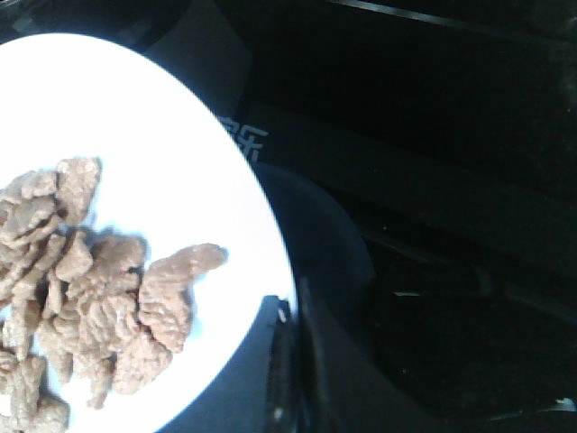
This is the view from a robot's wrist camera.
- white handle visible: nope
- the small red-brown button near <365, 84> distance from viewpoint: can't see any small red-brown button
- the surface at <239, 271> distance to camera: 128 mm
